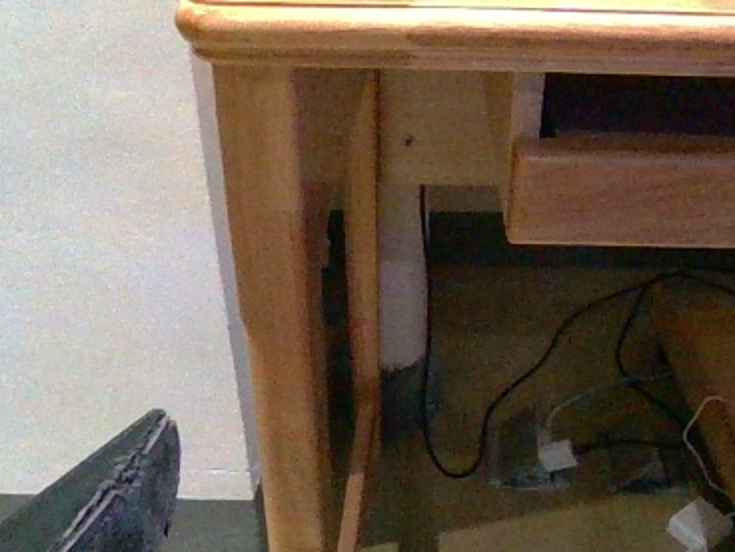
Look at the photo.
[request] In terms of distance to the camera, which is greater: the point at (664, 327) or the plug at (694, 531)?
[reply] It's the point at (664, 327).
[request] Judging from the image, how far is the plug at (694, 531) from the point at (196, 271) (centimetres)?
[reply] Roughly 68.9 cm.
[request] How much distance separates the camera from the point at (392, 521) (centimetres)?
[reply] Estimated at 102.6 cm.
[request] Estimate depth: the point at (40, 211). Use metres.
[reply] Somewhere near 0.728 m.
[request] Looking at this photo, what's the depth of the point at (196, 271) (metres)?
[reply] Looks like 0.749 m.
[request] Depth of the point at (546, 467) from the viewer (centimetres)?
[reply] About 108.8 cm from the camera.
